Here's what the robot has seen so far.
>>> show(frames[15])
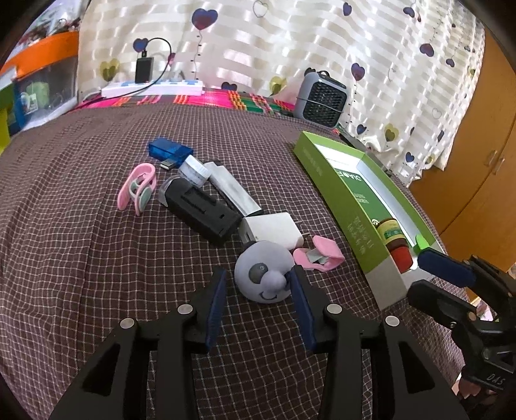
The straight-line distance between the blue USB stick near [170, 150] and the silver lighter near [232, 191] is eight centimetres.
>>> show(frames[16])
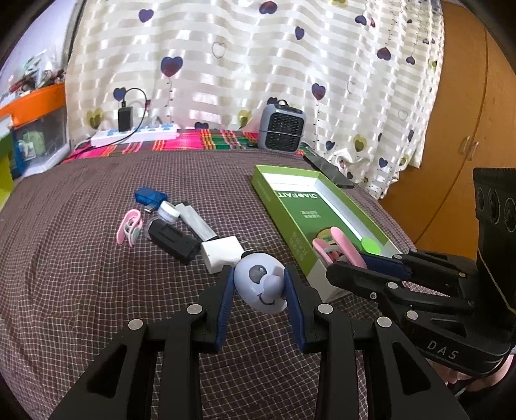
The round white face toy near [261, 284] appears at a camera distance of eleven centimetres.
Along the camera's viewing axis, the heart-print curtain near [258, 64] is forty-seven centimetres out.
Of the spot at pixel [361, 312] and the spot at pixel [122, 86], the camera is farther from the spot at pixel [122, 86].
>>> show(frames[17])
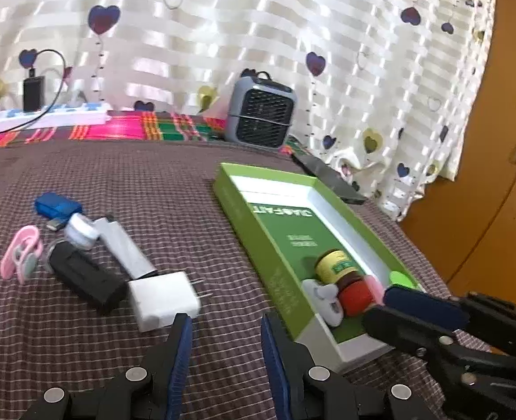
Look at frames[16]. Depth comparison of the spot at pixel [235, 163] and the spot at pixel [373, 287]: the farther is the spot at pixel [235, 163].
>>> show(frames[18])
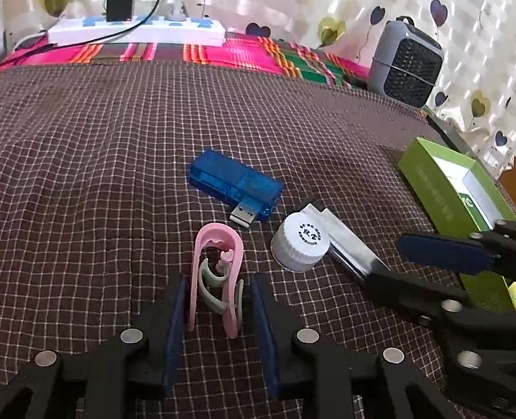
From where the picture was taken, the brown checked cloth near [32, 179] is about thirteen centimetres away.
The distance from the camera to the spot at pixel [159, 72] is twenty-five centimetres.
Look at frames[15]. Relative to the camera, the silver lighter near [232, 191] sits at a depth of seventeen centimetres.
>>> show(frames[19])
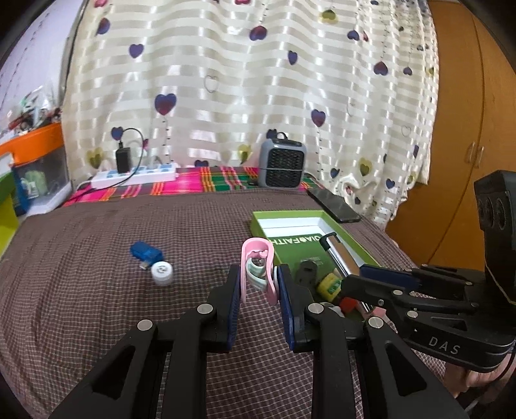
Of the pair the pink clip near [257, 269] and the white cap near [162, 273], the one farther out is the white cap.
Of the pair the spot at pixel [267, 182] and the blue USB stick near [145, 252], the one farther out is the spot at pixel [267, 182].
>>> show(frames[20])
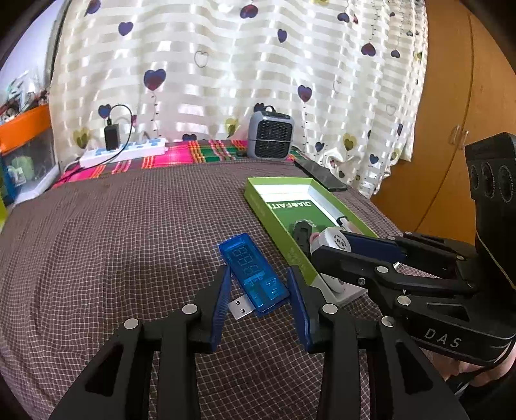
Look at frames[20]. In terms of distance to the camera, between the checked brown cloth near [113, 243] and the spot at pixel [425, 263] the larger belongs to the checked brown cloth near [113, 243].
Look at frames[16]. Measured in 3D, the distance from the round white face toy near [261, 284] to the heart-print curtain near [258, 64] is sixty-two centimetres.
